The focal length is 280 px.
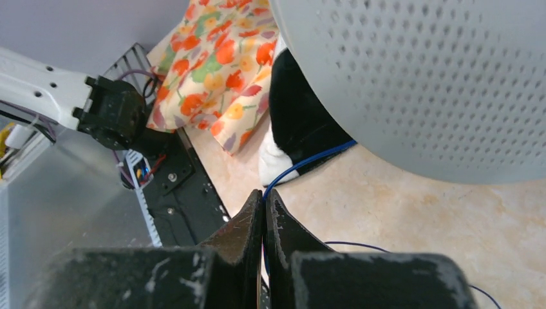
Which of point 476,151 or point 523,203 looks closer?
point 476,151

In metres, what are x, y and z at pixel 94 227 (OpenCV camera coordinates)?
(-0.322, 0.128, 0.496)

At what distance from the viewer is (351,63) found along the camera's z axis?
3.51 inches

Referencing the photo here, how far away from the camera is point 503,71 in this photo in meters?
0.092

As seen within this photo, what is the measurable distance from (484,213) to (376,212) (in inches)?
3.98

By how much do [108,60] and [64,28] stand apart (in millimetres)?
103

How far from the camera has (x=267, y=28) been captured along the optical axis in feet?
1.324

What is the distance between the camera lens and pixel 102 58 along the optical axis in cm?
63.9

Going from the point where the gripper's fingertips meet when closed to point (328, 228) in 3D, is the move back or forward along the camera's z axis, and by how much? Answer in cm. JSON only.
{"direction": "forward", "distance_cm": 18.2}

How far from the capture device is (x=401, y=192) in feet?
1.017

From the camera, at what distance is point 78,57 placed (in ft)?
2.006

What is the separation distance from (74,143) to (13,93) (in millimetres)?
337

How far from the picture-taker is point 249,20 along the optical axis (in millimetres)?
425

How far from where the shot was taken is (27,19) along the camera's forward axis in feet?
1.714

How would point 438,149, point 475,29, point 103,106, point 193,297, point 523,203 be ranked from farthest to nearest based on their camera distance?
point 103,106, point 523,203, point 438,149, point 475,29, point 193,297

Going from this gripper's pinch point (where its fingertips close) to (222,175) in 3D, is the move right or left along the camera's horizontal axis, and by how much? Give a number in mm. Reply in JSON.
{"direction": "left", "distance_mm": 73}

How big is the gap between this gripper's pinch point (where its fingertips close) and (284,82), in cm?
18.4

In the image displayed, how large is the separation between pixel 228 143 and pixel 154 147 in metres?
0.149

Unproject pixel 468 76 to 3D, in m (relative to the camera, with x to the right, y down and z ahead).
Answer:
(0.065, -0.027, 0.092)

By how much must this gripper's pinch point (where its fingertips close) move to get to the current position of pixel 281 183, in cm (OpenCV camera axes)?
(1.5, 1.5, 22.0)

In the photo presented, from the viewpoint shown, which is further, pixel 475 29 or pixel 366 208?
pixel 366 208

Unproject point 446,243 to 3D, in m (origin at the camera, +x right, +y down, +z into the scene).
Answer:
(0.174, 0.087, 0.277)

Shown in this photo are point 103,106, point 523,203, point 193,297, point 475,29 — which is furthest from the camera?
point 103,106

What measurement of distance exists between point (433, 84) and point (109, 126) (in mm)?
385

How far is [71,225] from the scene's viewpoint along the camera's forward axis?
1.724 feet

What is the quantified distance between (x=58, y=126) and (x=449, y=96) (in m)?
0.820

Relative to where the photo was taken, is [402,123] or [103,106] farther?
[103,106]
